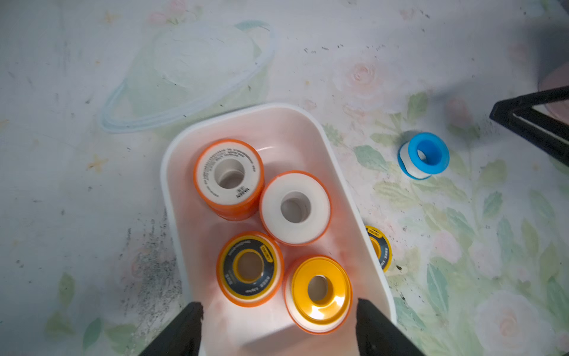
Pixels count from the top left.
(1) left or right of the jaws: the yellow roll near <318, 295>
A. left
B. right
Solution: B
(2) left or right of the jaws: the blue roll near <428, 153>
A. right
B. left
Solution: A
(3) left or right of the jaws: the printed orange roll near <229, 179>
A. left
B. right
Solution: A
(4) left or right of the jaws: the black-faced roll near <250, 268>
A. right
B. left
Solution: B
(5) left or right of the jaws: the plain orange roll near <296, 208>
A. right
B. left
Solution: A
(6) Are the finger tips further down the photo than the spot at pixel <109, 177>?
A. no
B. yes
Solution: B
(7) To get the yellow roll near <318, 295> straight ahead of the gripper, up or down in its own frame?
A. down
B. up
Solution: A
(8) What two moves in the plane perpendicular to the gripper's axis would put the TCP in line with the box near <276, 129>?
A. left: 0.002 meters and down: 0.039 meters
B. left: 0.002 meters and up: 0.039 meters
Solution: B
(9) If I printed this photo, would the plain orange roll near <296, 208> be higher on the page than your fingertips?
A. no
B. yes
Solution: B
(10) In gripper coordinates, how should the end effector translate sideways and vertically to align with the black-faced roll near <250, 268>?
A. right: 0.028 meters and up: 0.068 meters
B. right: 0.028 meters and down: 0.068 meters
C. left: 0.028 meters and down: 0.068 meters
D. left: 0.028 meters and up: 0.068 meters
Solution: C
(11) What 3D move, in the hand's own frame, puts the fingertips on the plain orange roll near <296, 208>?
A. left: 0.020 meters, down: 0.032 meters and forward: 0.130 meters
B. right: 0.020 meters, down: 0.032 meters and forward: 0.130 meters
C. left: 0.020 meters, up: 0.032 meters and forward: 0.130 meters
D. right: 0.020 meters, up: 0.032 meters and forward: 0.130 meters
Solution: B
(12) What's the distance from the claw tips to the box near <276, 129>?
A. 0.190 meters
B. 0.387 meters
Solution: A
